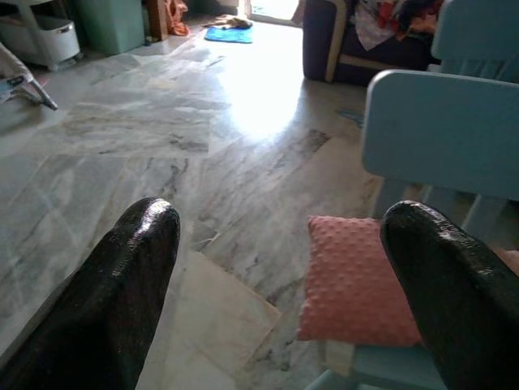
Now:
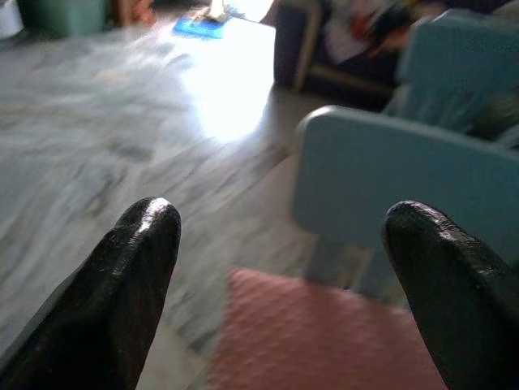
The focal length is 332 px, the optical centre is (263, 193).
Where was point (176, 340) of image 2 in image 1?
[254, 295]
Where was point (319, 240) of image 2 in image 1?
[386, 182]
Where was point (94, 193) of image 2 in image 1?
[165, 182]
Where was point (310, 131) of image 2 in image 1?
[376, 90]
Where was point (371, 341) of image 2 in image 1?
hidden
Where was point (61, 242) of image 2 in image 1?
hidden
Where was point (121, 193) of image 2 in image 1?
[187, 180]
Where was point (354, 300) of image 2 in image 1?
hidden
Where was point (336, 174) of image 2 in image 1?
[399, 121]
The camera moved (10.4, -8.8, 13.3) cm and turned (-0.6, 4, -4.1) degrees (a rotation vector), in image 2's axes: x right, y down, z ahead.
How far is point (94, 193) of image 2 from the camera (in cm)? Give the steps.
Same point in image 1: (165, 182)
Lens distortion: small
Corrected for the turn = (165, 182) rotated by (0.6, -4, 4.1) degrees = (140, 170)
Parallax in x = 140 − 94 = 46 px
Pixels from centre = 140 − 263 = -123 px
Depth = (focal length × move right − pixels from centre × move ahead) / parallax = (332 × 10.4 − (-123) × 13.3) / 46 = (3452.8 − (-1635.9)) / 46 = 5088.7 / 46 = 110.6 cm
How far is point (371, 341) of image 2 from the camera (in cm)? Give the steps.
Same point in image 1: hidden, so can't triangulate
Estimated depth ≈ 48.1 cm
